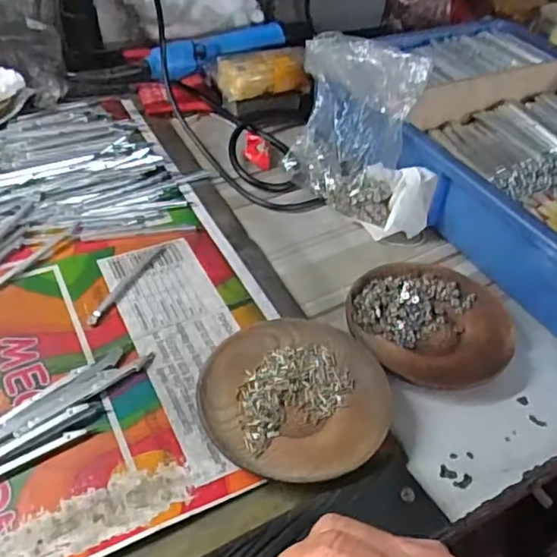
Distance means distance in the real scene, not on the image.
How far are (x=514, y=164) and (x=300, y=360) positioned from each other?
11.74 inches

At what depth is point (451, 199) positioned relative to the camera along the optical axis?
480 mm

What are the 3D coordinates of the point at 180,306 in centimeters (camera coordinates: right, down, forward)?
(-7.1, 2.1, 42.3)

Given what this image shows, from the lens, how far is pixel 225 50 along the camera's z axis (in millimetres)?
615

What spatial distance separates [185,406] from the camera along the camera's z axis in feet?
1.188

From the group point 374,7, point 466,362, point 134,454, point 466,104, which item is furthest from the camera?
point 374,7

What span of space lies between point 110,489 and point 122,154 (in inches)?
11.96

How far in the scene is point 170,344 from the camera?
399 mm

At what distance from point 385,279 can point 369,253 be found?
0.053 meters

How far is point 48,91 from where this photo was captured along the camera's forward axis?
0.609 meters

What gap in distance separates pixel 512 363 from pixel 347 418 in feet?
0.441

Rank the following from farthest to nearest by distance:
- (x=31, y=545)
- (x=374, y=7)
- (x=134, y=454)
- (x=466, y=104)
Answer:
1. (x=374, y=7)
2. (x=466, y=104)
3. (x=134, y=454)
4. (x=31, y=545)

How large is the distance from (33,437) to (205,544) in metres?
0.115

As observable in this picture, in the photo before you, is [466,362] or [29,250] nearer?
[466,362]

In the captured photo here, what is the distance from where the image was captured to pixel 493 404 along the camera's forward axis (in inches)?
15.28

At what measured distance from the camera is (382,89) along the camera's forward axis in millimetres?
472

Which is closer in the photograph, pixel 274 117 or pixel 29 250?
pixel 29 250

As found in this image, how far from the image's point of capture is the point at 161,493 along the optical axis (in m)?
0.319

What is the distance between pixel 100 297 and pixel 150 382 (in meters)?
0.085

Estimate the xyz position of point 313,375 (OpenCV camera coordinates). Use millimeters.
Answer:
(23, 62, 376)

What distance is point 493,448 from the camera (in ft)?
1.195

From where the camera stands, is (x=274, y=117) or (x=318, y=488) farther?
(x=274, y=117)

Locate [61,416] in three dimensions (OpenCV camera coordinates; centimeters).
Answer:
(-12.6, 8.0, 34.1)
